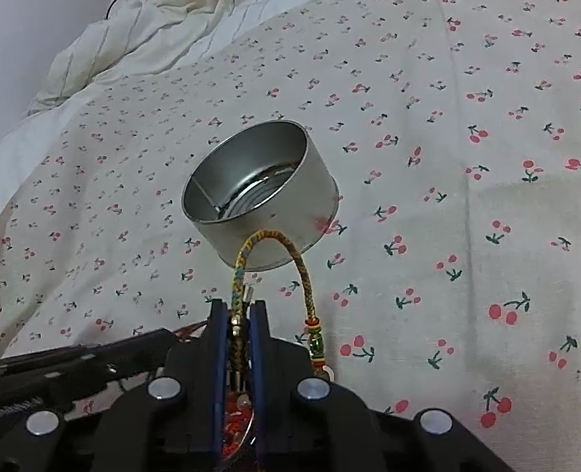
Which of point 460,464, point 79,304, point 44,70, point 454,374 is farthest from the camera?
point 44,70

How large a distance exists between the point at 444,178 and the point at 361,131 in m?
0.105

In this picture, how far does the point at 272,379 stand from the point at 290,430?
0.016m

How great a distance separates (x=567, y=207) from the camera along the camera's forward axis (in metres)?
0.154

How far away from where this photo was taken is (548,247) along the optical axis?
0.492ft

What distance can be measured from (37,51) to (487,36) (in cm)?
93.0

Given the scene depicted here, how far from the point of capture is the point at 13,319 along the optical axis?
0.376 metres

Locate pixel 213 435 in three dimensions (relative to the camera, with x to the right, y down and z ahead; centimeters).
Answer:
(-1.4, 3.9, 6.8)

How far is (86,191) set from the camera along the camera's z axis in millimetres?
501

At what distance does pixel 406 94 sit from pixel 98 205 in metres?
0.404

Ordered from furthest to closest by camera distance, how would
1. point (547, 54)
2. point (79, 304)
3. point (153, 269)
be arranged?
1. point (79, 304)
2. point (153, 269)
3. point (547, 54)

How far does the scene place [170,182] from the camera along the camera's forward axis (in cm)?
38.7

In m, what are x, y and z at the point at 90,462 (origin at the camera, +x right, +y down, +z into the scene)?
(-0.038, 0.046, 0.060)

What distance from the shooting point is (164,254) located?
1.053 ft

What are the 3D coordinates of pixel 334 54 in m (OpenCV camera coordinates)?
(0.051, -0.189, 0.380)

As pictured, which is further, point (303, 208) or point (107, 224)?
point (107, 224)

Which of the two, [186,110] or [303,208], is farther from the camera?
[186,110]

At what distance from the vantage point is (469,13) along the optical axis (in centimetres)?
28.2

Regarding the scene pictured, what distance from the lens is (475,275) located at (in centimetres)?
16.7

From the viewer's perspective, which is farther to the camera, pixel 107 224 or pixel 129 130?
pixel 129 130

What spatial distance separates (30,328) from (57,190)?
0.205 meters

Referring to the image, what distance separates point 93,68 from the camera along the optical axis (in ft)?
2.260

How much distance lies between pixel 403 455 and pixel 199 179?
0.252 meters
